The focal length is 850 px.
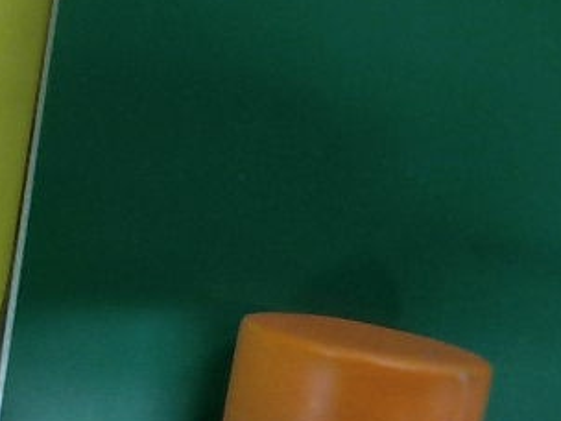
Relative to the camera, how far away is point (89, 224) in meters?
0.16

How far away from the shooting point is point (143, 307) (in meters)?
0.16

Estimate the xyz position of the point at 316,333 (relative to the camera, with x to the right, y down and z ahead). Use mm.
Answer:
(6, 20, 139)

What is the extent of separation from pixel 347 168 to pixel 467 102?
2.8 cm

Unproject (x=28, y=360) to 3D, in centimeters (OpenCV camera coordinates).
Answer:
(-4.7, 2.8, 15.7)

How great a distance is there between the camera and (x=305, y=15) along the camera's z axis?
16.7 cm

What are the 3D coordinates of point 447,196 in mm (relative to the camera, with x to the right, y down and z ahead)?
(33, -3, 173)

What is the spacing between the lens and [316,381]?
0.431 feet

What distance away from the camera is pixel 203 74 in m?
0.16

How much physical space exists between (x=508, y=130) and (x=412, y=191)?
0.02 metres

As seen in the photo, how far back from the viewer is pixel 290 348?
0.13 metres

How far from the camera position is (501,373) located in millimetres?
175

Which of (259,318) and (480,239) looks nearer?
(259,318)

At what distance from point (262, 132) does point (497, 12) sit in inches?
2.08

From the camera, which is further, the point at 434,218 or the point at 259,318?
the point at 434,218

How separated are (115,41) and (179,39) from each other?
1.2cm

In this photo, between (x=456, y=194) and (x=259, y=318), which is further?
(x=456, y=194)

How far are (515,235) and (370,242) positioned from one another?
0.03m

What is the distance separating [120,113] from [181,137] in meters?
0.01

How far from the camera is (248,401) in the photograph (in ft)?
0.45

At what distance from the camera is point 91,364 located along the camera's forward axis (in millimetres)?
160
